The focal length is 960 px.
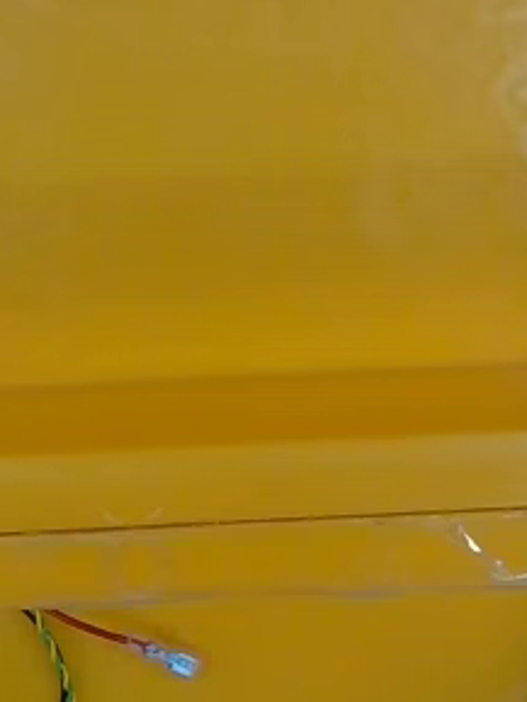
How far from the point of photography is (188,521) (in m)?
0.184

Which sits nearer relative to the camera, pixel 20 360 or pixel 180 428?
pixel 180 428

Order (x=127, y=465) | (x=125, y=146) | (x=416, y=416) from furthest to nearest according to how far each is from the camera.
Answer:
(x=125, y=146) > (x=416, y=416) > (x=127, y=465)

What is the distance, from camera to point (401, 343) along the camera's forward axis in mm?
248

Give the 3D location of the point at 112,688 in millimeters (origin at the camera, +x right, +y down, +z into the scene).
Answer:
(-41, 93, 252)

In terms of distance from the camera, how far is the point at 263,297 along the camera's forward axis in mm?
244

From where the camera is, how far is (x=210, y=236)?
0.792 feet

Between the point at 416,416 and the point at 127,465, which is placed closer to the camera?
the point at 127,465

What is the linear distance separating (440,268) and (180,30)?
0.275 feet

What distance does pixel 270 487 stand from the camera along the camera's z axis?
0.606 ft

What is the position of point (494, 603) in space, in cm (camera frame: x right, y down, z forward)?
(6.3, 6.9, 25.8)

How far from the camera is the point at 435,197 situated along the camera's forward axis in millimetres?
245

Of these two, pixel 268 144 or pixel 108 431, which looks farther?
pixel 268 144

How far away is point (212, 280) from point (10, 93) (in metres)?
0.065

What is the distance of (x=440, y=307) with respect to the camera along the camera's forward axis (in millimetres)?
248

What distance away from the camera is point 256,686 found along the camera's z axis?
255 mm

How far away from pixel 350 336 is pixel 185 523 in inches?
3.20

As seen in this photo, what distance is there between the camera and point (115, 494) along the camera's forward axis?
0.599ft

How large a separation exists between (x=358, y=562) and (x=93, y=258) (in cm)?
10.3

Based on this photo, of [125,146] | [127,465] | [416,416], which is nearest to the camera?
[127,465]

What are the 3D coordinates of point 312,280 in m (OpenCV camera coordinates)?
(0.012, -0.017, 0.245)

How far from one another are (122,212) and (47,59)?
39 mm

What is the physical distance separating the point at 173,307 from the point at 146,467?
6.8 cm
